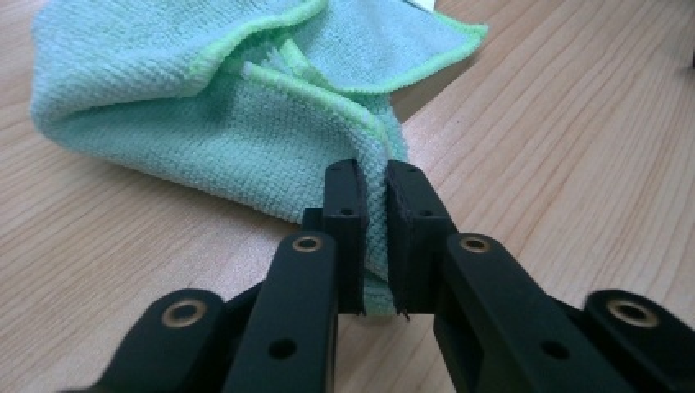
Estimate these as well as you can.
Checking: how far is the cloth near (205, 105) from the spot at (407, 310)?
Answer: 8.3 centimetres
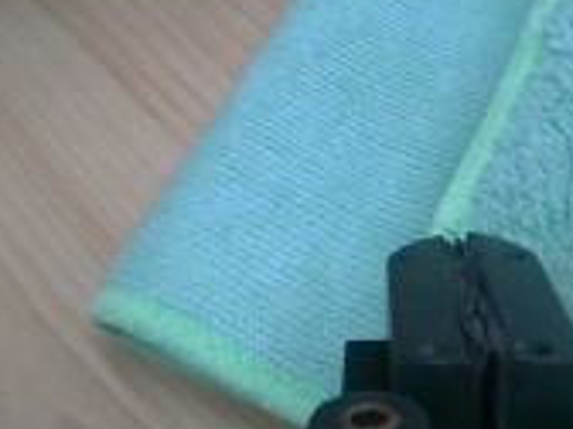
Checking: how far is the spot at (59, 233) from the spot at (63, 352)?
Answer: 2.9 centimetres
